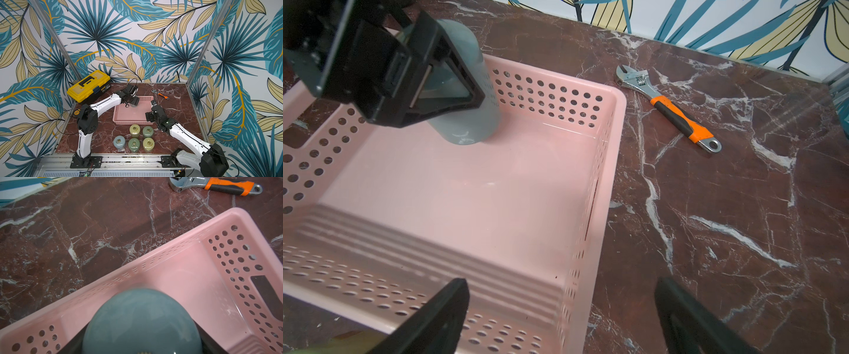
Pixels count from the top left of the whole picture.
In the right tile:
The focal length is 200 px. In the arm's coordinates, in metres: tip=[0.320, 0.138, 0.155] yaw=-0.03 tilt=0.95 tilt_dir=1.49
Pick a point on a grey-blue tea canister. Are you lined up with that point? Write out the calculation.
Grey-blue tea canister: pixel (466, 122)
Where the gripper would land if it went straight down: (553, 286)
Gap right in the image ≈ -0.098 m
Gap up in the image ≈ 0.143 m
Image right, in the arm's axes = (cos(yaw), sin(yaw)) = (cos(-0.03), sin(-0.03)) = (1.000, -0.030)
Image up, in the arm's axes = (-sin(yaw), cos(yaw)) = (0.030, 1.000)
Move = gap right · image right + gap up · image up = -0.098 · (1.000, -0.030) + 0.143 · (0.030, 1.000) = (-0.094, 0.146) m
Goal = tip + move = (0.320, 0.138) + (-0.094, 0.146) = (0.226, 0.284) m
Distance to move = √((-0.094)² + 0.146²) = 0.174 m
Lined up (within 0.02 m)? 0.174 ≥ 0.02, so no
